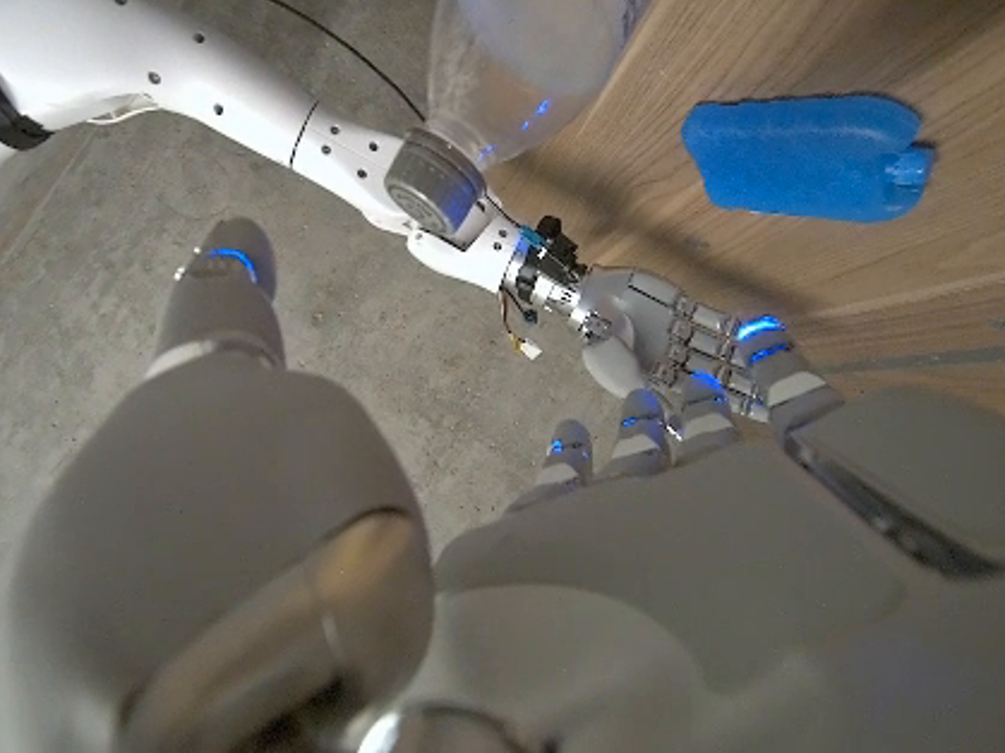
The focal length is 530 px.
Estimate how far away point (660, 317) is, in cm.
49.0
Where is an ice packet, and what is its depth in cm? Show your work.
Position in the image: (807, 154)
Edges: (808, 97), (808, 217)
Size in pixels = 217 − 97 = 120 px
Actual size ≈ 7.7 cm
Distance = focal length × actual size / size in pixels = 530 × 7.7 / 120 = 34.0 cm
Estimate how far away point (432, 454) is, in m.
0.972
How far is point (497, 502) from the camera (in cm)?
97.5
